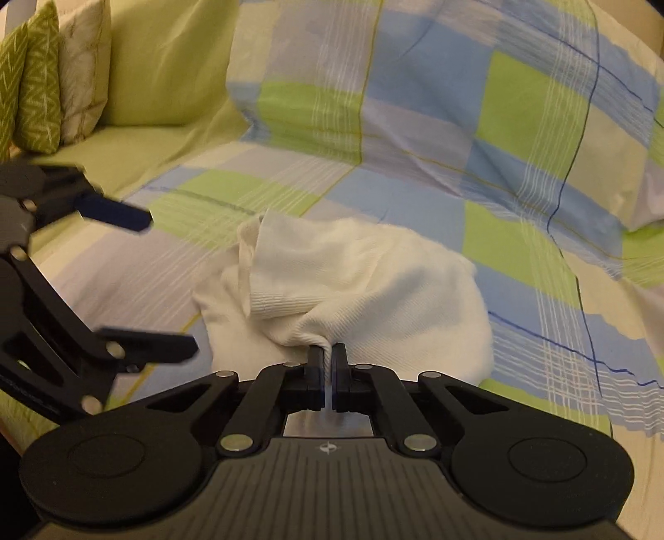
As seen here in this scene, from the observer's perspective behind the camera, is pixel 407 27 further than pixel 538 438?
Yes

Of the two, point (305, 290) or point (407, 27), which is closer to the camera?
point (305, 290)

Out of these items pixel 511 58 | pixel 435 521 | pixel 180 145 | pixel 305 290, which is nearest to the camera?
pixel 435 521

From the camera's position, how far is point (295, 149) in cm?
46.4

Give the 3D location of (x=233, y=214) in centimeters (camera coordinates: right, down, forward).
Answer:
(-10.0, -7.1, 29.8)

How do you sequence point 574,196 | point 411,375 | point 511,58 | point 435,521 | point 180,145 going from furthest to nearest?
point 180,145 → point 574,196 → point 511,58 → point 411,375 → point 435,521

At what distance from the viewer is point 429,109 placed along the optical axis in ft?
1.204

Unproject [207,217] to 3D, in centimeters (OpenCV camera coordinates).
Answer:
(-12.5, -6.7, 28.9)

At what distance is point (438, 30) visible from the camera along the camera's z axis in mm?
294

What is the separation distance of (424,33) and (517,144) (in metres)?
0.205

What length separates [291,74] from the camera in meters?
0.385

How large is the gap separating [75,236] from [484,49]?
1.853ft

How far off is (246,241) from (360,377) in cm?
12.0

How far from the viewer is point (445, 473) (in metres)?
0.047

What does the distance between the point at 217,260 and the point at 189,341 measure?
92 mm

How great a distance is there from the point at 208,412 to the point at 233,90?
0.518m

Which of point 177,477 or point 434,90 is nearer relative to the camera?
point 177,477

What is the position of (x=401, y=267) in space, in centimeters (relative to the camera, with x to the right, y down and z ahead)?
(3.6, -0.9, 15.9)

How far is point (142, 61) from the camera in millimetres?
449

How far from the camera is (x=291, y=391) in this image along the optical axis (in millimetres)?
85

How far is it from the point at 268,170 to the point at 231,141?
167mm

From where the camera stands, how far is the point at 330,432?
0.129 meters

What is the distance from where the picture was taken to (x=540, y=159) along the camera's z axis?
1.173ft
